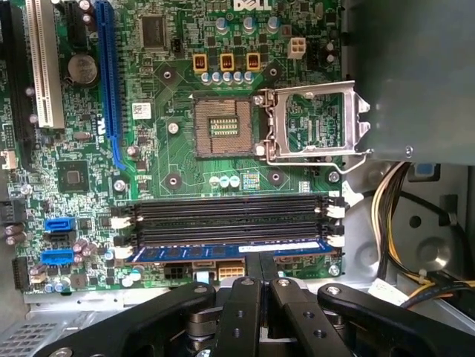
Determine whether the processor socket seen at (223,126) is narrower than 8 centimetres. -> yes
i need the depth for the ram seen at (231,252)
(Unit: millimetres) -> 196 millimetres
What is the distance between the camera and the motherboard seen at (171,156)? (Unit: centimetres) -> 21.3 centimetres
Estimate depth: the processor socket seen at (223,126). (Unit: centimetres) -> 21.1 centimetres
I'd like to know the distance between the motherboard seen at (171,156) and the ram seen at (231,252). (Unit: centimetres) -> 8.0 centimetres
